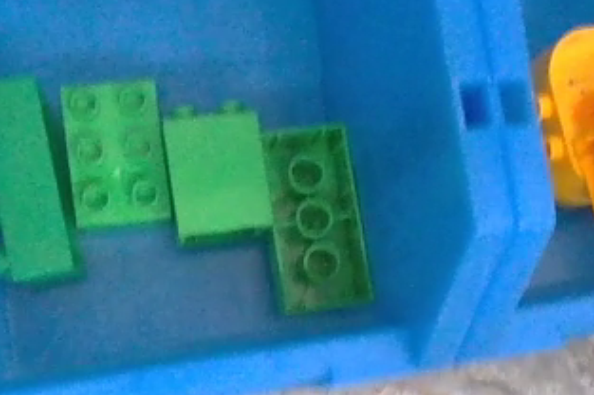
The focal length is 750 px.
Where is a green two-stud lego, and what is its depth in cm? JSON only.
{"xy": [19, 166], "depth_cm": 23.4}
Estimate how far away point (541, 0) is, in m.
0.309
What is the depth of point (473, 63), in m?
0.182
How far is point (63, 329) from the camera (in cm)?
26.4
